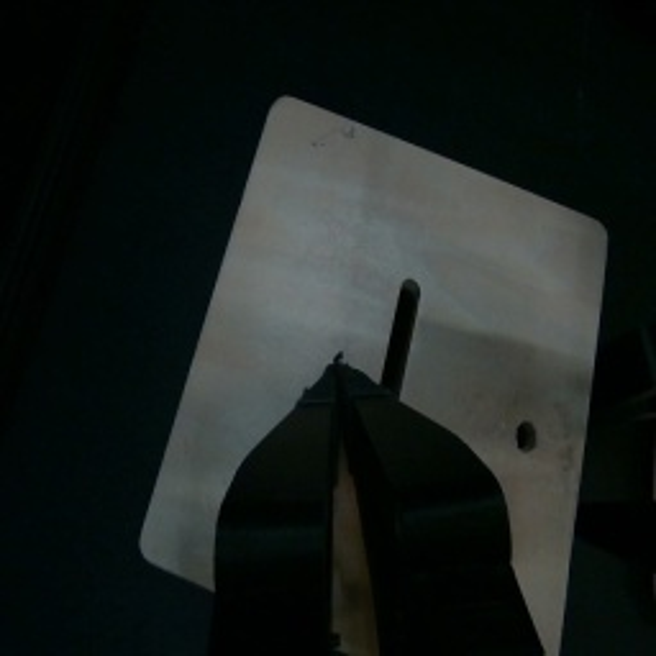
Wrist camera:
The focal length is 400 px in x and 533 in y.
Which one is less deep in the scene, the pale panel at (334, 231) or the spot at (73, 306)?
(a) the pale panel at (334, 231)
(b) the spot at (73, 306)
a
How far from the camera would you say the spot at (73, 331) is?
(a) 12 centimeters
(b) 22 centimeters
b
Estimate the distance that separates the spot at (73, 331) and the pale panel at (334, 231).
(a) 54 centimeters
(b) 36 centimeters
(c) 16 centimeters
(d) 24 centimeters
c
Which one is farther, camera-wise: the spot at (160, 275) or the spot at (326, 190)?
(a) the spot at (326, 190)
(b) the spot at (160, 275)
b
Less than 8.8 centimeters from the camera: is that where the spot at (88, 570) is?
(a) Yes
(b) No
b
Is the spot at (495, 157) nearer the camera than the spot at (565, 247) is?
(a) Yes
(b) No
b
